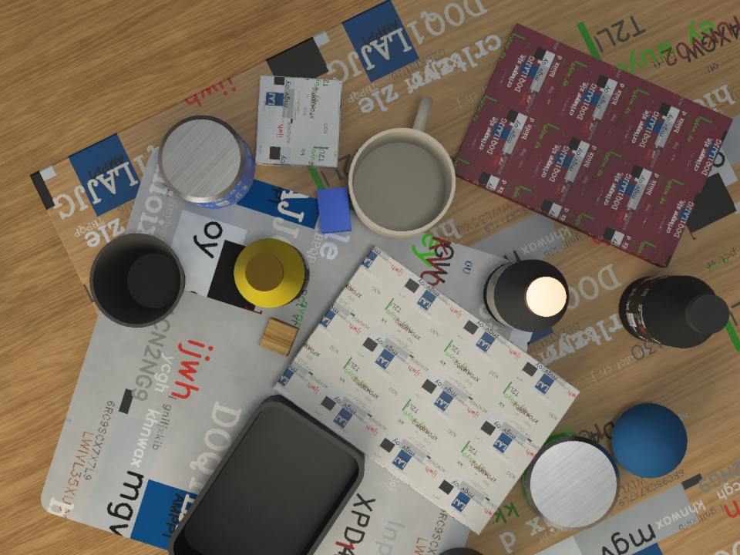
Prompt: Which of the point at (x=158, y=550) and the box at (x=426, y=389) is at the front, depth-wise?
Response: box at (x=426, y=389)

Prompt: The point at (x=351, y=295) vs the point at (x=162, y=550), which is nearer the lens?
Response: point at (x=351, y=295)

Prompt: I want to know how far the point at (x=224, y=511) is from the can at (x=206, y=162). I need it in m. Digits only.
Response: 0.33

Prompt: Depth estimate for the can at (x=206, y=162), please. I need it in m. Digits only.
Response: 1.23

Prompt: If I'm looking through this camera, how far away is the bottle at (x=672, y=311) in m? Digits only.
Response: 1.17

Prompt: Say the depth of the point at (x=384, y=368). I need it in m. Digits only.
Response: 1.29

